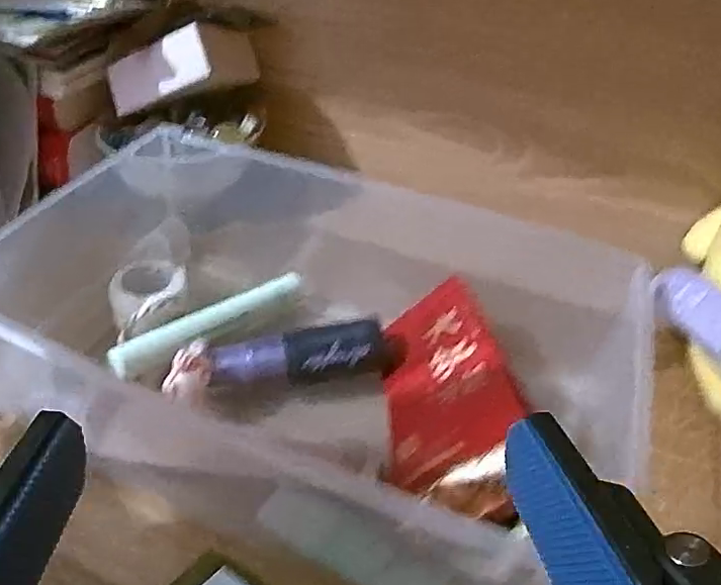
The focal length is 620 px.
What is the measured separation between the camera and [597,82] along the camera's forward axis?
33.4cm

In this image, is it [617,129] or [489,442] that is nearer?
[489,442]

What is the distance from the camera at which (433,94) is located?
14.72 inches

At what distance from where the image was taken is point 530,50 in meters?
0.34

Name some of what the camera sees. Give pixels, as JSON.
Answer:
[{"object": "clear bin", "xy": [20, 338]}]

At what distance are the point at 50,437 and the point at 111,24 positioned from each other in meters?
0.33

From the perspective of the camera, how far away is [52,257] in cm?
25.9

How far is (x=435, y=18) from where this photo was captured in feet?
1.14

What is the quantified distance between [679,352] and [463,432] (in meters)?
0.18

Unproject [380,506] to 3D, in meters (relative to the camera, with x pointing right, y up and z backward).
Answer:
(0.006, -0.056, -0.158)

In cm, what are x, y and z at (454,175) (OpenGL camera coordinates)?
(6.2, 7.5, -39.8)

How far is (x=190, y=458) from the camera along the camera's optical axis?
0.618 ft

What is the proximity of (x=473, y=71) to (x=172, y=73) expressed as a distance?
0.18m

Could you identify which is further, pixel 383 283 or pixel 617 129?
pixel 617 129

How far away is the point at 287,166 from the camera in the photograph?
299 millimetres

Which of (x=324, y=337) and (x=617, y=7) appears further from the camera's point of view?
(x=617, y=7)

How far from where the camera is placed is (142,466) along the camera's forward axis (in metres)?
0.21

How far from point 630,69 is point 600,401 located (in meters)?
0.19
